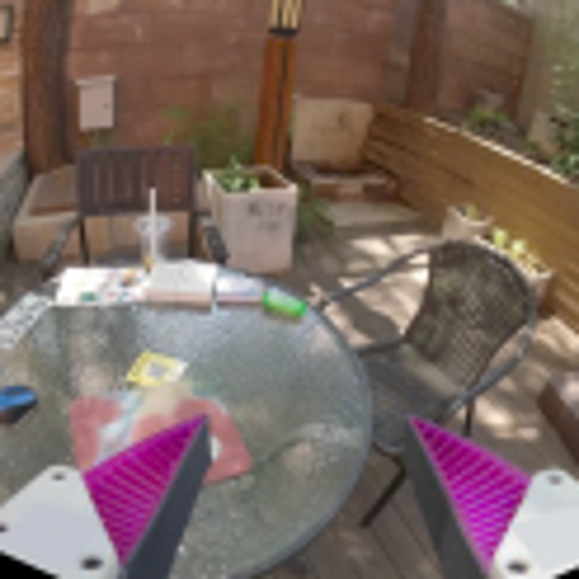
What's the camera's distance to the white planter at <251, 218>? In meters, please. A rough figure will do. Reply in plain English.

About 2.1 m from the camera.

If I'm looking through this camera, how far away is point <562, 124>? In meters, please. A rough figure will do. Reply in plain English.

About 3.2 m.

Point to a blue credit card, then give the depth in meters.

This image doesn't seem to have a blue credit card in it.

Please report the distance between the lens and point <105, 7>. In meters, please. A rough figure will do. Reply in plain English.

Point <105, 7> sits about 2.5 m away.

